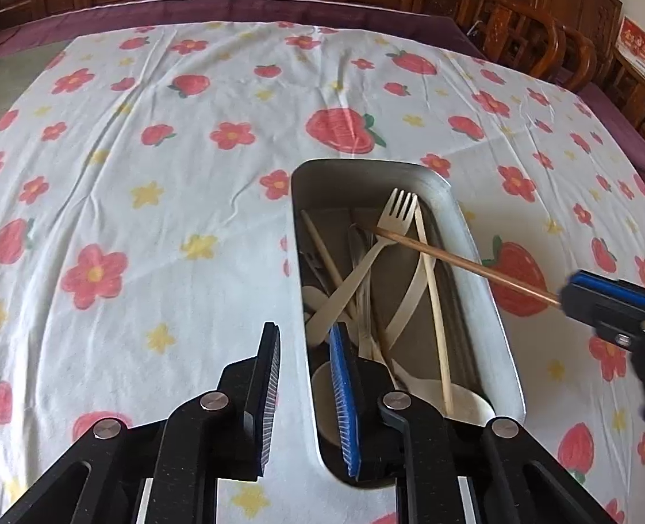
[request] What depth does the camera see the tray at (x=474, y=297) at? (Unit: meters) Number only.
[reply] 0.224
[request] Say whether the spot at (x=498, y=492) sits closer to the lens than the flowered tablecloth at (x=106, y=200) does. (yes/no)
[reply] yes
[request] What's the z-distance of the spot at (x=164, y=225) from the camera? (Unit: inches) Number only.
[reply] 10.2
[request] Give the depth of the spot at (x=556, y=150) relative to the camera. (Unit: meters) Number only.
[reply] 0.429
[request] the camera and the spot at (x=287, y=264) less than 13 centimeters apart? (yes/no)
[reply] no
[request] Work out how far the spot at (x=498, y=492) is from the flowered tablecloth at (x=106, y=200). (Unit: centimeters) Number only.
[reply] 32.2
